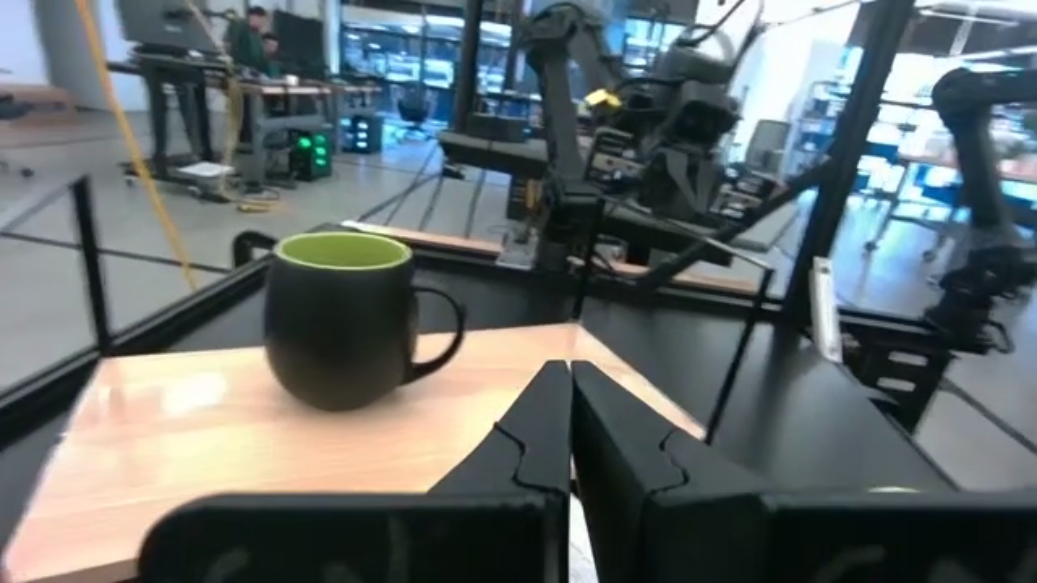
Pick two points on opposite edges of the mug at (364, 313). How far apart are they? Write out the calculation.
Physical size ~ 12.0 cm
Opposite edges: (364, 234), (364, 405)
Size in the image = 405 - 234 = 171 px
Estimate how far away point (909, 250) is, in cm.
441.8
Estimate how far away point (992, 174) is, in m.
0.71
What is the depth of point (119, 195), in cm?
380.0
